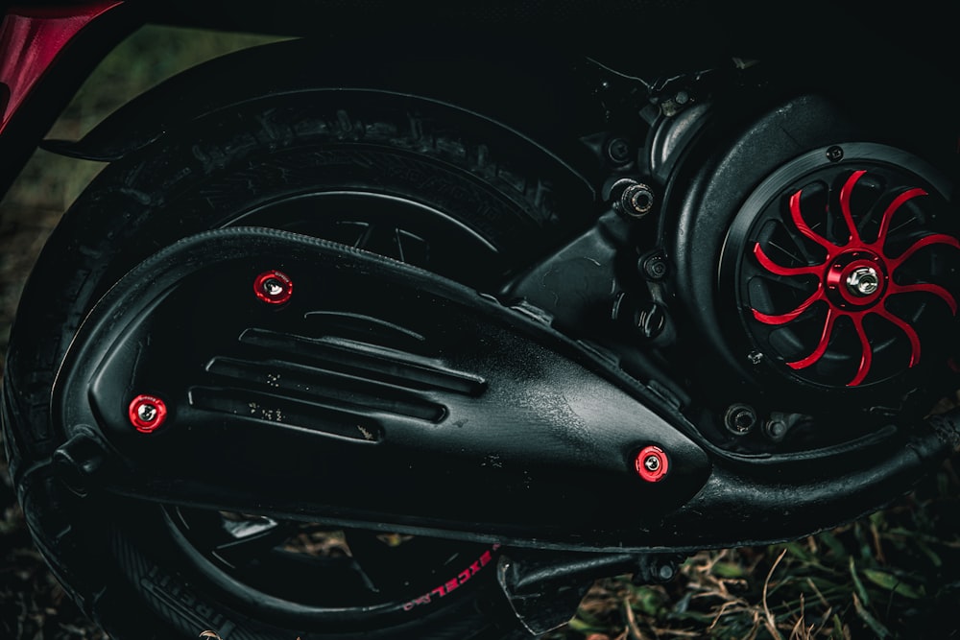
Q: Where along the depth axis is the black fender, counting from the camera? Tell me briefly.
A: Roughly 834 mm from the viewpoint.
